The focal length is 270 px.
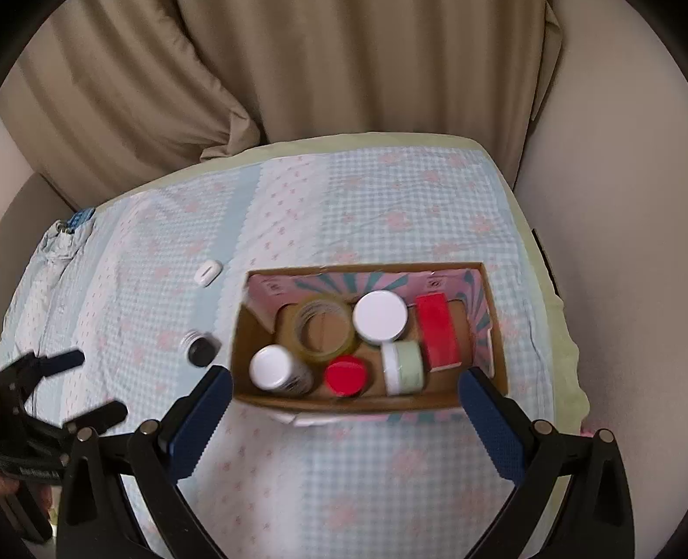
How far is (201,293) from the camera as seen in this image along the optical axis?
0.465 metres

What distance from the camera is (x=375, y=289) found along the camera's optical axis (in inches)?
13.73

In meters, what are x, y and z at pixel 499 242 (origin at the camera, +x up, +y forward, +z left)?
(0.067, 0.407, -0.270)

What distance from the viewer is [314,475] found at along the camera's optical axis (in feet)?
0.924

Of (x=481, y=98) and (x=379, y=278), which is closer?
(x=379, y=278)

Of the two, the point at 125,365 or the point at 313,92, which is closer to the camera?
the point at 125,365

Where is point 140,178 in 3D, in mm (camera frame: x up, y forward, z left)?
(421, 792, 818)

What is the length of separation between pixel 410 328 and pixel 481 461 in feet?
0.710

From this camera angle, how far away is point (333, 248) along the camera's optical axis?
0.459 meters

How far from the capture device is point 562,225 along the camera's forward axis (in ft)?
1.567

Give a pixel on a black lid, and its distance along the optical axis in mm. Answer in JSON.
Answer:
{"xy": [200, 347], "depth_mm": 366}

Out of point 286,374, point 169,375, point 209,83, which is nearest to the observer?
point 286,374

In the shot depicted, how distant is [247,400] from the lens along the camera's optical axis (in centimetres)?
25.8

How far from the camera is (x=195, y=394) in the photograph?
3.33 inches

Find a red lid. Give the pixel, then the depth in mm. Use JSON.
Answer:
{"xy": [346, 375], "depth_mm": 308}

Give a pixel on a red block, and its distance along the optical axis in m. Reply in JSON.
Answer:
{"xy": [437, 332], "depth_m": 0.316}

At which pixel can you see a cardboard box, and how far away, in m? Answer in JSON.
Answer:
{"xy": [496, 345], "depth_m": 0.247}

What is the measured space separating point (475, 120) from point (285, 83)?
1.783ft

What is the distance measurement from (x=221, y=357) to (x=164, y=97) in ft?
2.600

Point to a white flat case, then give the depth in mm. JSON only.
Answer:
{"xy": [208, 272], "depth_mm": 471}

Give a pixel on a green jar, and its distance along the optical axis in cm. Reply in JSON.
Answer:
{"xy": [407, 367], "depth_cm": 28.1}

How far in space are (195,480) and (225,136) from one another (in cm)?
88.1

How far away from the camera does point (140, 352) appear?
0.413m
